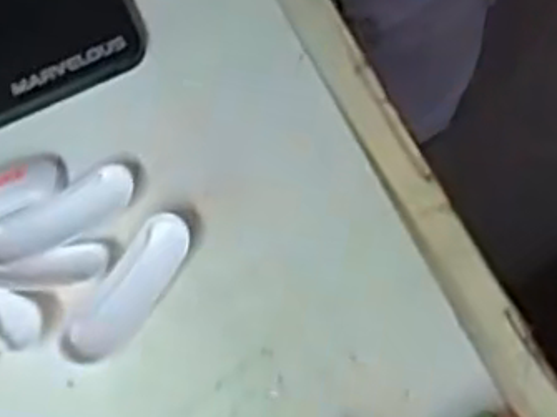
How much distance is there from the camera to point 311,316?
1.348ft

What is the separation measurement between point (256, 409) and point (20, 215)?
0.131 meters

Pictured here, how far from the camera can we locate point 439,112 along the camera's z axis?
1.144 meters

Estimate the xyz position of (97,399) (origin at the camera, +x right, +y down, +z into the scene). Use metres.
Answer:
(-0.074, 0.078, 0.410)

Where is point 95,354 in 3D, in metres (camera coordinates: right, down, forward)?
(-0.074, 0.059, 0.410)

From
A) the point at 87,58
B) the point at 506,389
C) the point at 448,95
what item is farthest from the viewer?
the point at 448,95

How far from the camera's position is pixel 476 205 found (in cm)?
114.0

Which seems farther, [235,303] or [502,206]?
[502,206]

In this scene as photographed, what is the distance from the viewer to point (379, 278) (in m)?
0.416

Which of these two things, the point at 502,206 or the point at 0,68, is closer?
the point at 0,68

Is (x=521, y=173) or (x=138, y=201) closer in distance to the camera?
(x=138, y=201)

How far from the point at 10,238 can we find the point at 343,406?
0.514 ft

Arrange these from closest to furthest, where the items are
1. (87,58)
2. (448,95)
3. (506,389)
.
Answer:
1. (506,389)
2. (87,58)
3. (448,95)

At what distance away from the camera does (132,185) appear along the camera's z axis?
428 mm

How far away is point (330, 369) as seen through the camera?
40.6 cm

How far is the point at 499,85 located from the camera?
3.938 ft

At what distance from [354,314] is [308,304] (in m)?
0.019

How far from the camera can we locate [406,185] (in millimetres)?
426

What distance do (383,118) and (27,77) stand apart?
0.160m

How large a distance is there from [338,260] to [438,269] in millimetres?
42

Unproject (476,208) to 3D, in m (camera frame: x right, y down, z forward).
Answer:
(0.227, 0.000, 1.140)

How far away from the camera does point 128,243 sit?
0.428 meters

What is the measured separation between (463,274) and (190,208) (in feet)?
0.390
